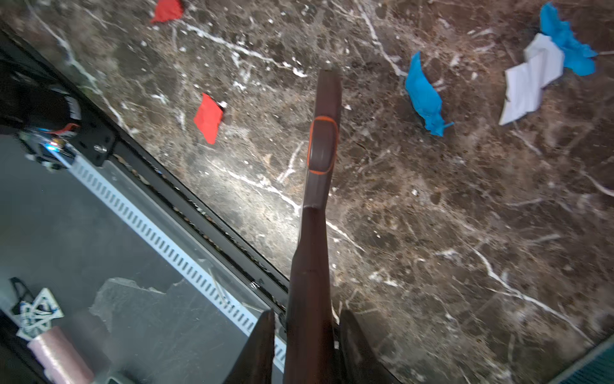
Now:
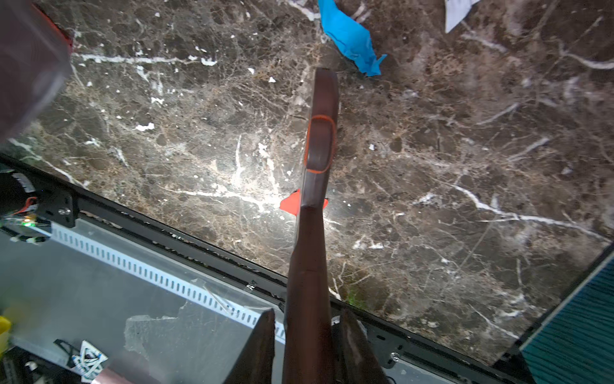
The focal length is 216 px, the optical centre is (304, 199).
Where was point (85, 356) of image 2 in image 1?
[38, 306]
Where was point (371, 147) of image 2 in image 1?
[414, 192]
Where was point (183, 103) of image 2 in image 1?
[261, 97]
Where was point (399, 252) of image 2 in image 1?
[410, 295]
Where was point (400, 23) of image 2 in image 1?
[466, 104]
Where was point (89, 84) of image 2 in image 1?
[182, 49]
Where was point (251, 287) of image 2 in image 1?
[256, 285]
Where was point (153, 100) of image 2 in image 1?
[235, 84]
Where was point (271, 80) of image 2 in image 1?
[348, 107]
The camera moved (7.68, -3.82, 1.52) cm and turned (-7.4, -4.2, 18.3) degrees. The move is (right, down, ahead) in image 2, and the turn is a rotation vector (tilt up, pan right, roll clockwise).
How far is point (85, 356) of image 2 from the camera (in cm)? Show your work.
Match in image 1: (38, 306)
Lens distortion: small, but non-square pixels can throw off triangulation
Depth by eye ≈ 50.7 cm
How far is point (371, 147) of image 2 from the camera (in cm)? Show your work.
Match in image 1: (414, 192)
Lens distortion: small
Without the rotation = (414, 192) rotated by (7.4, 4.2, -18.3) degrees = (424, 124)
Shift in x = 424 − 371 = 53 px
Pixels from centre = 424 − 304 = 120 px
Depth = (focal length × move right − pixels from centre × move ahead) / shift = (216 × 7.68 − 120 × 1.52) / 53 = (1658.88 − 182.4) / 53 = 1476.48 / 53 = 27.9 cm
